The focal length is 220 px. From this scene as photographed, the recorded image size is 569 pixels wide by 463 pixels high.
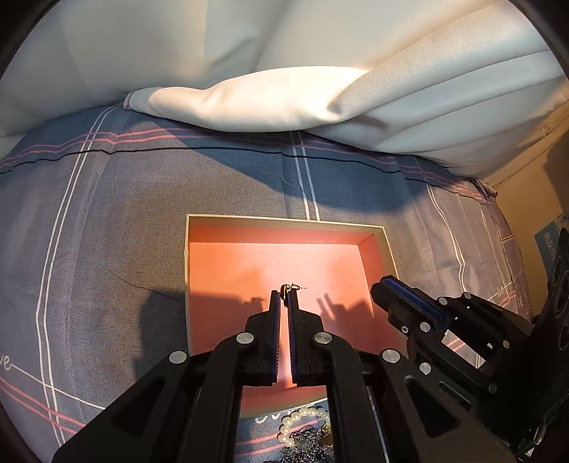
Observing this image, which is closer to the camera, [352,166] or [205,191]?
[205,191]

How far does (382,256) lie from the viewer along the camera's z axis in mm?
223

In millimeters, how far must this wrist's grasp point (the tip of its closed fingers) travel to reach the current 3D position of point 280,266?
83

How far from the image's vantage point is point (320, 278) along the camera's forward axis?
0.733 ft

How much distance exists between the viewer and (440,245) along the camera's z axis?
0.313m

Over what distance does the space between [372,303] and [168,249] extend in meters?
0.224

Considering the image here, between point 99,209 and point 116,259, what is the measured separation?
66mm

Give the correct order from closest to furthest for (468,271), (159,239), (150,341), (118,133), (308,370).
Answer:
(308,370)
(150,341)
(159,239)
(118,133)
(468,271)

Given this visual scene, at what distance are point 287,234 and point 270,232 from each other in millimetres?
19

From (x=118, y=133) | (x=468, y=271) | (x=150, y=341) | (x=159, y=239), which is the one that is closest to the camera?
(x=150, y=341)

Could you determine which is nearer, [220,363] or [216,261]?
[220,363]

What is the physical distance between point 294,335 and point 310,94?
171 mm

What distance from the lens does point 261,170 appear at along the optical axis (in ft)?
0.825

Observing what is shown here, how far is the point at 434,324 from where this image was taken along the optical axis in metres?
0.099

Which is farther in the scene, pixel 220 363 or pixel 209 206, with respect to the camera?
pixel 209 206

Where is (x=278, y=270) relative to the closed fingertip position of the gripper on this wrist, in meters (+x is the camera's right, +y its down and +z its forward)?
(-0.006, -0.005, 0.080)

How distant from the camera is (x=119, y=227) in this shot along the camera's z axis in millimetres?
171

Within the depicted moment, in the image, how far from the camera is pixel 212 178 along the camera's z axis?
0.226 m

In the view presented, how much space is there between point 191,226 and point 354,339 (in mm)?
193

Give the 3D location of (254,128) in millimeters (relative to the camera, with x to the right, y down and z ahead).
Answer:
(-27, -101, 180)

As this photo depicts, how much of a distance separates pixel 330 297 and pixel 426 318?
12.1cm

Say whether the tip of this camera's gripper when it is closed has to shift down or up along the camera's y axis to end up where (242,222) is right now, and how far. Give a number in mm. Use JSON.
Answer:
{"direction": "up", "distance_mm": 49}

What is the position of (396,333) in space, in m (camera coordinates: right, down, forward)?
(0.116, 0.097, 0.191)

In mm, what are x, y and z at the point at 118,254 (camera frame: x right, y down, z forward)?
(-156, 14, 162)

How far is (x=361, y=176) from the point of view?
306mm

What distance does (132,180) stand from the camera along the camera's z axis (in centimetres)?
19.4

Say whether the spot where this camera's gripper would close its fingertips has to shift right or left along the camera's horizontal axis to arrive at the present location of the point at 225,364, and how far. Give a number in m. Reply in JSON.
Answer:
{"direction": "left", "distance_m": 0.020}
